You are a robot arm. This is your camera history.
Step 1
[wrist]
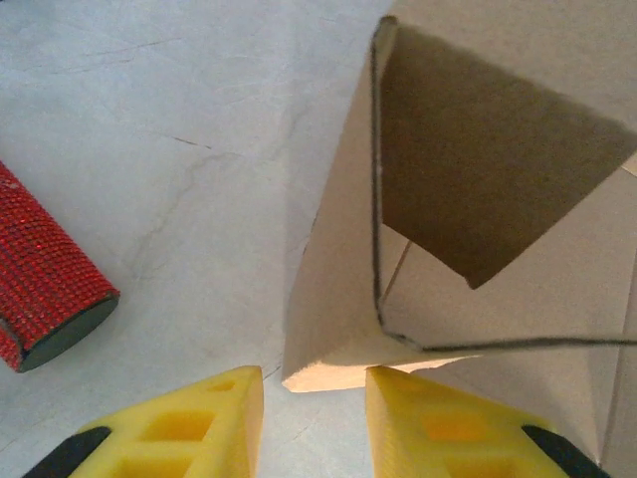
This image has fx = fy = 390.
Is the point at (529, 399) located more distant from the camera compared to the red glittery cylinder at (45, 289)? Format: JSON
{"value": true}
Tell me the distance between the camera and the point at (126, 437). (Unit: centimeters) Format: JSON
{"value_cm": 6.1}
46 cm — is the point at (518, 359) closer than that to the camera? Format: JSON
{"value": true}
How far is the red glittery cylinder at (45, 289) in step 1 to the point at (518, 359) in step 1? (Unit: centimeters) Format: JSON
{"value_cm": 21.2}
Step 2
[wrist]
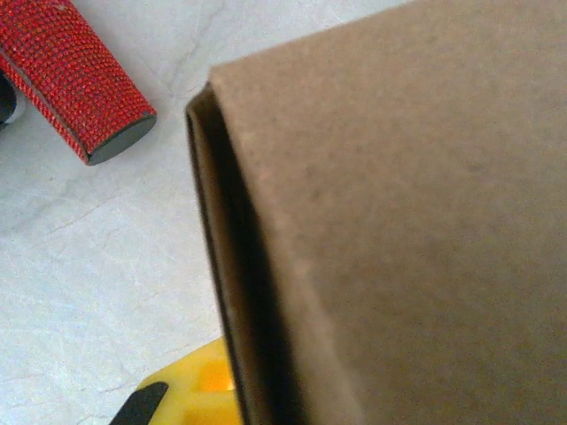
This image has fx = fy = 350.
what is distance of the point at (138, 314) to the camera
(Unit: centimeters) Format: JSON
{"value_cm": 19.3}
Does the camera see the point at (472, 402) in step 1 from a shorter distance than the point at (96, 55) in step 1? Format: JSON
{"value": true}
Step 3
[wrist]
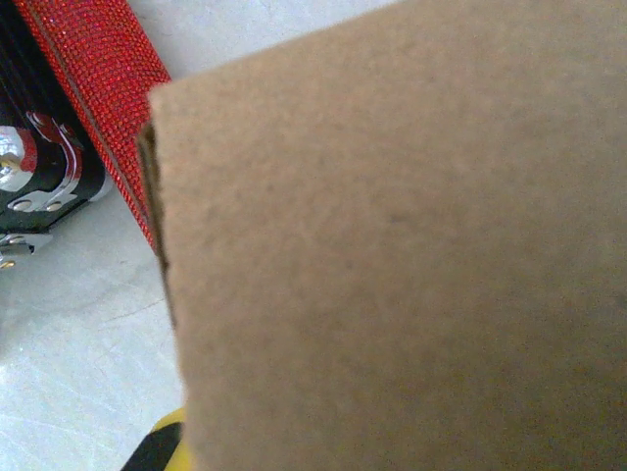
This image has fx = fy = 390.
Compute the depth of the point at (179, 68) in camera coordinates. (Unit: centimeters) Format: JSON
{"value_cm": 17.5}
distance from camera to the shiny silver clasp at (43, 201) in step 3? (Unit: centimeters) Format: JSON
{"value_cm": 14.4}
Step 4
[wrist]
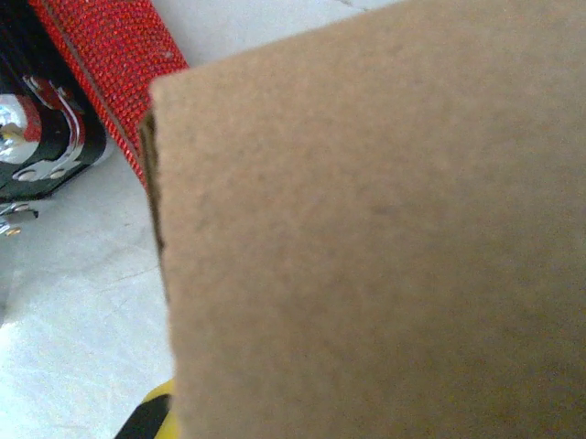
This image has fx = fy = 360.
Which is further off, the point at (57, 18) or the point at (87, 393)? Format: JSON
{"value": "point at (87, 393)"}
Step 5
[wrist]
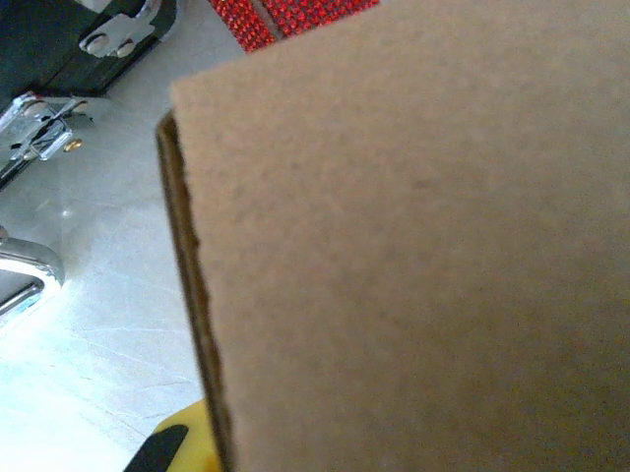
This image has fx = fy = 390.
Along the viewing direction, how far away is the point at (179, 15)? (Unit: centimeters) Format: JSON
{"value_cm": 11.7}
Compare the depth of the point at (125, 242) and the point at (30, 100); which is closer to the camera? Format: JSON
{"value": "point at (30, 100)"}
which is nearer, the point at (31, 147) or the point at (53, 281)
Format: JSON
{"value": "point at (31, 147)"}
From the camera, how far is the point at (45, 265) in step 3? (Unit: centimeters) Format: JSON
{"value_cm": 18.6}
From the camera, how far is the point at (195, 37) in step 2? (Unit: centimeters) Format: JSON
{"value_cm": 16.7}
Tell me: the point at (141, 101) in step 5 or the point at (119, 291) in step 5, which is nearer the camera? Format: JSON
{"value": "point at (141, 101) in step 5"}
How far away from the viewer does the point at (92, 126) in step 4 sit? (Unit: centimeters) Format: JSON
{"value_cm": 13.8}
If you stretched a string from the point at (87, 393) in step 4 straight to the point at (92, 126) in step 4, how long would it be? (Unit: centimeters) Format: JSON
{"value_cm": 13.8}
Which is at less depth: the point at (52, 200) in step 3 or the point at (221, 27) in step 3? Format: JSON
{"value": "point at (52, 200) in step 3"}
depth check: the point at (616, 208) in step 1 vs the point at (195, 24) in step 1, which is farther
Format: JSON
{"value": "point at (616, 208) in step 1"}
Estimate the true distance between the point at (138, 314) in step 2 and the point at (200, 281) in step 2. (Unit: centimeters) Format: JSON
{"value_cm": 4.0}
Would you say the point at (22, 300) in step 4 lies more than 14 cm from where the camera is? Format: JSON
{"value": true}
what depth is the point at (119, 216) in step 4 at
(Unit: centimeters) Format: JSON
{"value_cm": 17.0}
